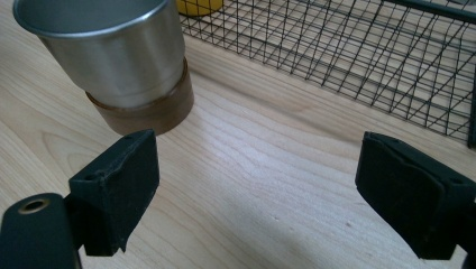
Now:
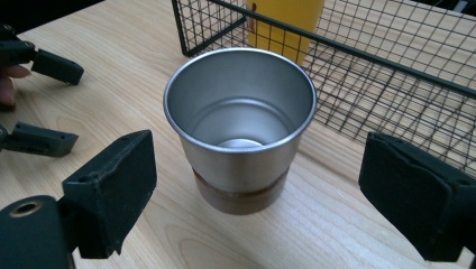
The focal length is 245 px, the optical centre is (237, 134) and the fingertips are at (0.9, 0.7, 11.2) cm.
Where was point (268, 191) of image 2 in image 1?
[168, 98]
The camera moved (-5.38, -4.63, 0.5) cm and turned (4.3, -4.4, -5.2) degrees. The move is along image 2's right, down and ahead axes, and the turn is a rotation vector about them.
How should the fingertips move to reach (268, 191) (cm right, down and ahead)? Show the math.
In image 1: (168, 98)
Lens distortion: small
Without the rotation = (168, 98) rotated by (-4.3, 4.4, 5.2) degrees = (191, 112)
Parallax in y = 112 - 191 = -79 px
Pixels from centre = 112 - 134 = -22 px
Depth = (focal length · move down - pixels from centre · move ahead) / parallax = (245 · (-4.63) - (-22) · 0.5) / (-79) = (-1134.35 - (-11)) / (-79) = -1123.35 / (-79) = 14.2 cm
Right of the camera = (x - centre x) · depth / focal length = (268 - 237) · 14.2 / 245 = 1.8 cm
Down from the camera = (y - centre y) · depth / focal length = (191 - 134) · 14.2 / 245 = 3.3 cm
From the fingertips = (right, down, depth) - fingertips = (1.8, 3.3, 14.2) - (0.9, 0.7, 11.2) = (0.9, 2.6, 3.0) cm
Would closing now pinch that exact spot? no
